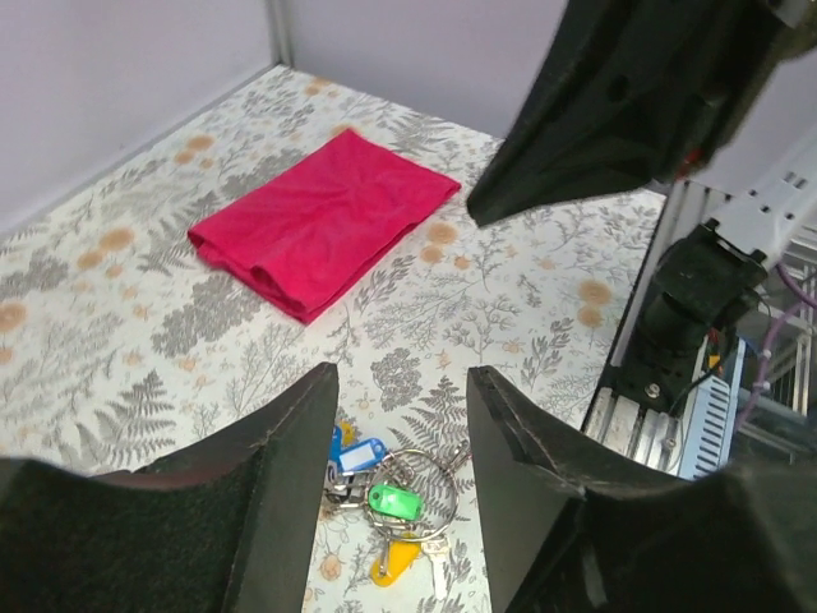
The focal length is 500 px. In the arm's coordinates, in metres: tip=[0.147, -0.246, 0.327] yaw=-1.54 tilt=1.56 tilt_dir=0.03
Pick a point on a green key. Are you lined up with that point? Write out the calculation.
Green key: pixel (389, 501)
Spot straight below the gripper: (382, 588)
Offset right in the image ≈ 0.004 m
Offset up in the image ≈ 0.065 m
Image right, in the arm's axes = (cos(yaw), sin(yaw)) = (cos(-1.54), sin(-1.54)) = (0.031, -1.000)
Image up, in the arm's axes = (-sin(yaw), cos(yaw)) = (1.000, 0.031)
Move = offset right × image right + offset up × image up = 0.004 × (0.031, -1.000) + 0.065 × (1.000, 0.031) = (0.065, -0.002) m
Goal = tip + move = (0.147, -0.246) + (0.065, -0.002) = (0.212, -0.248) m
Distance to move = √(0.065² + (-0.002)²) = 0.065 m
Lined up (within 0.02 m)? 0.065 ≥ 0.02, so no
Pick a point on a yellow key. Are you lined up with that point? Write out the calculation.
Yellow key: pixel (404, 554)
Spot straight below the gripper: (382, 588)
Offset right in the image ≈ 0.017 m
Offset up in the image ≈ 0.024 m
Image right, in the arm's axes = (cos(yaw), sin(yaw)) = (cos(-1.54), sin(-1.54)) = (0.031, -1.000)
Image up, in the arm's axes = (-sin(yaw), cos(yaw)) = (1.000, 0.031)
Move = offset right × image right + offset up × image up = 0.017 × (0.031, -1.000) + 0.024 × (1.000, 0.031) = (0.025, -0.016) m
Goal = tip + move = (0.147, -0.246) + (0.025, -0.016) = (0.172, -0.262) m
Distance to move = √(0.025² + (-0.016)²) = 0.030 m
Lined up (within 0.02 m)? 0.030 ≥ 0.02, so no
